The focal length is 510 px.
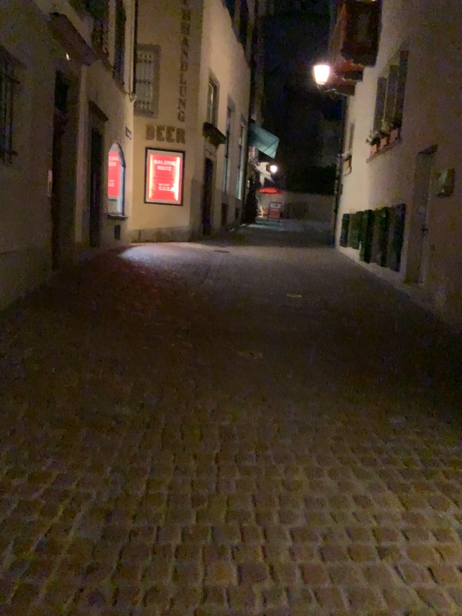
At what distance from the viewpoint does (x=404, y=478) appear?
7.72 ft

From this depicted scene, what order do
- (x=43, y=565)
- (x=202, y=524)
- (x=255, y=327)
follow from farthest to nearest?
(x=255, y=327), (x=202, y=524), (x=43, y=565)

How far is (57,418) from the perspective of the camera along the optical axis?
284 centimetres

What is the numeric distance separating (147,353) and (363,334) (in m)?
2.06

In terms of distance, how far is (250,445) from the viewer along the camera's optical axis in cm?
265

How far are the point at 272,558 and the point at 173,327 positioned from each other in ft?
10.4

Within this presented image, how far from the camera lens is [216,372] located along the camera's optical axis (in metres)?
3.73

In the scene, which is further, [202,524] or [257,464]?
[257,464]

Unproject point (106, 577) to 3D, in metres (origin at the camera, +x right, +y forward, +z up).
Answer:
(-0.42, 1.72, -0.93)

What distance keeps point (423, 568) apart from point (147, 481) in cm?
118

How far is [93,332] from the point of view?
446 centimetres

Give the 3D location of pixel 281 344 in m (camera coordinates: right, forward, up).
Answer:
(0.45, 4.45, -0.37)

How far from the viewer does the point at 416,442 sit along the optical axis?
2715 mm

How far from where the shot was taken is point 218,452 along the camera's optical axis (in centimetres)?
257

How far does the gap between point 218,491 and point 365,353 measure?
7.77 ft

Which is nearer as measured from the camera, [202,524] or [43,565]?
[43,565]

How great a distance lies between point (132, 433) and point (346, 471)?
1135 mm

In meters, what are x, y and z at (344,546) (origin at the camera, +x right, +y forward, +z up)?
(0.42, 1.88, -0.90)

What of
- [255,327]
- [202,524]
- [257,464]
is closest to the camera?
[202,524]

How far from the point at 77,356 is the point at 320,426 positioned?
6.39 ft

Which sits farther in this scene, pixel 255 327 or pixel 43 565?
pixel 255 327

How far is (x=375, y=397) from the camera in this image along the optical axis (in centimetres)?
335

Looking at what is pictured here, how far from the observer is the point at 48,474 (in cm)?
229
